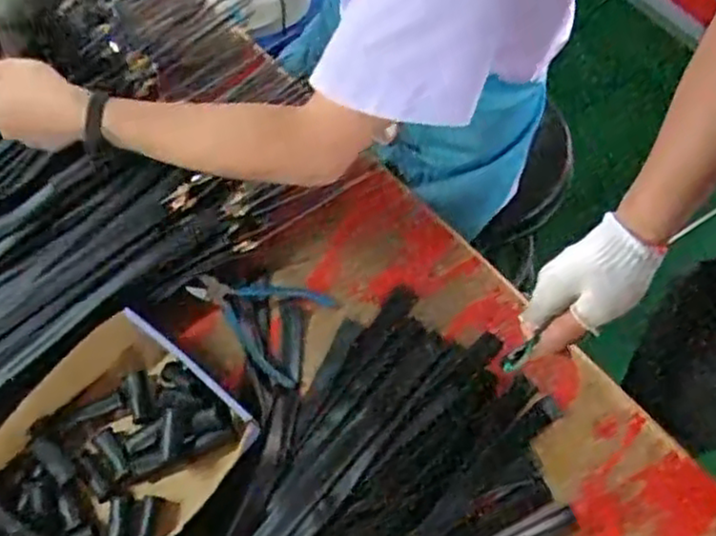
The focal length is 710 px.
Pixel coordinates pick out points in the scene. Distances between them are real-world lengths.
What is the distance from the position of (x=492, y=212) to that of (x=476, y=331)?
0.658 feet

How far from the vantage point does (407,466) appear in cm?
69.0

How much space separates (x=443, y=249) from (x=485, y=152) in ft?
0.40

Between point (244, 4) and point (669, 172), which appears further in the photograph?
point (244, 4)

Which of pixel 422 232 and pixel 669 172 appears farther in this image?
pixel 422 232

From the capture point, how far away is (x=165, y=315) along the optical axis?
733 millimetres

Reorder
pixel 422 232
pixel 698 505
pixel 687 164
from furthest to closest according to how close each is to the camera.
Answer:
1. pixel 422 232
2. pixel 698 505
3. pixel 687 164

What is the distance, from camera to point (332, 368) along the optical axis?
73.9 centimetres

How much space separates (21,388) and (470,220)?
1.758 ft

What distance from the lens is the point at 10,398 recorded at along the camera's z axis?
70.9 centimetres

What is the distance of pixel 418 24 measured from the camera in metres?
0.55

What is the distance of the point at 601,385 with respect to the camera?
2.386 feet

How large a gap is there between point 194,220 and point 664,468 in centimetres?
53.6

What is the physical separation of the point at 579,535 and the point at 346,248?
0.37 metres

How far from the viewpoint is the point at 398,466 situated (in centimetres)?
69.0

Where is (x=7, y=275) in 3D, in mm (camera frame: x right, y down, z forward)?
(-371, 8, 752)

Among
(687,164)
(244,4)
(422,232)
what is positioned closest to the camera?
(687,164)

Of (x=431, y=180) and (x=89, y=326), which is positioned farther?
(x=431, y=180)

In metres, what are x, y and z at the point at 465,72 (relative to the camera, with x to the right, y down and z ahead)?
(0.087, -0.158, 0.573)

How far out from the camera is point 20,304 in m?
0.72

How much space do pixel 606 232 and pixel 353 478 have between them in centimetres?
32.5

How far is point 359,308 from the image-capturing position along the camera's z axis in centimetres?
76.5

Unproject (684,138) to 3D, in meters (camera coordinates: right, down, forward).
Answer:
(0.260, -0.104, 0.567)
